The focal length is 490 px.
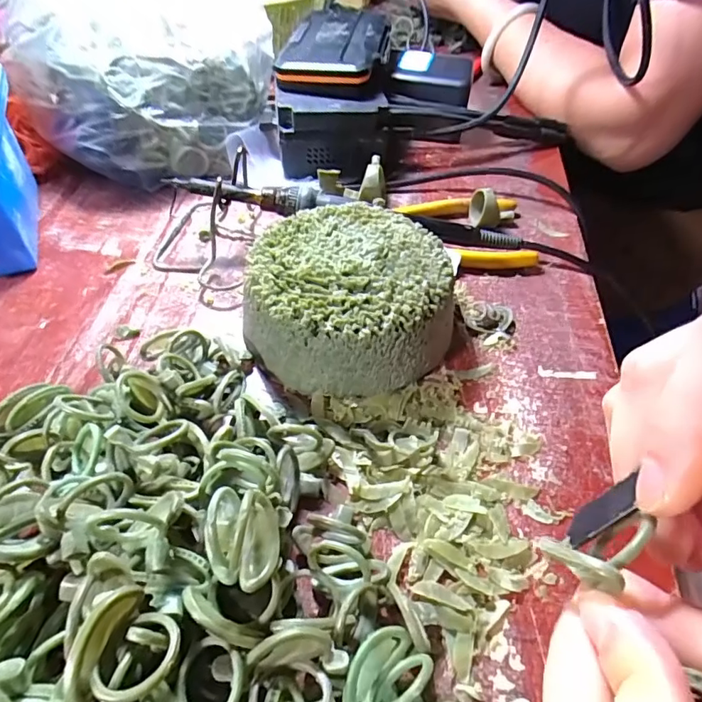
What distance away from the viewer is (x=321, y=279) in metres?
0.227

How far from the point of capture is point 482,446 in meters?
0.216

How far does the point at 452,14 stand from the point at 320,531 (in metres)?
0.564

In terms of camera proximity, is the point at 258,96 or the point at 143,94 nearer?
the point at 143,94

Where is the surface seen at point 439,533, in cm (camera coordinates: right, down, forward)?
(3.4, 7.0, 18.7)

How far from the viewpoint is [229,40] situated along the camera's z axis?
40.0cm

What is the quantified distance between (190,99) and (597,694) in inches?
14.73

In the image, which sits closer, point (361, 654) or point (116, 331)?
point (361, 654)

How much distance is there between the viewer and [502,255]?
29.7 cm

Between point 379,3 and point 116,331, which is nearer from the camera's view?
point 116,331

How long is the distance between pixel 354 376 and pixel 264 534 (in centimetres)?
8.9

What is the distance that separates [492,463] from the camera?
0.696ft

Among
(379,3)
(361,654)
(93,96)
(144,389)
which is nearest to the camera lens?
(361,654)

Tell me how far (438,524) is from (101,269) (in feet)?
0.792

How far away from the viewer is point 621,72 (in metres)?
0.369

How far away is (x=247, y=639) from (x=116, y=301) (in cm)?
20.4

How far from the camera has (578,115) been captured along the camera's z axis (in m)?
0.411

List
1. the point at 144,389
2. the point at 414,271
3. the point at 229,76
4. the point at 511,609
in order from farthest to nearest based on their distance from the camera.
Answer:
the point at 229,76 > the point at 414,271 > the point at 144,389 > the point at 511,609

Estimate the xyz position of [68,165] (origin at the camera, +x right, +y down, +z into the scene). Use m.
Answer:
(-0.210, -0.138, 0.363)

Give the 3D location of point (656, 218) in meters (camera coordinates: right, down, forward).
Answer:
(0.360, -0.156, 0.574)

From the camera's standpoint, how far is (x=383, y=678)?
147 millimetres

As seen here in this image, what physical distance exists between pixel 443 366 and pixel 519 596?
0.358 feet

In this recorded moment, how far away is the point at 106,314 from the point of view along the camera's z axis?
270mm
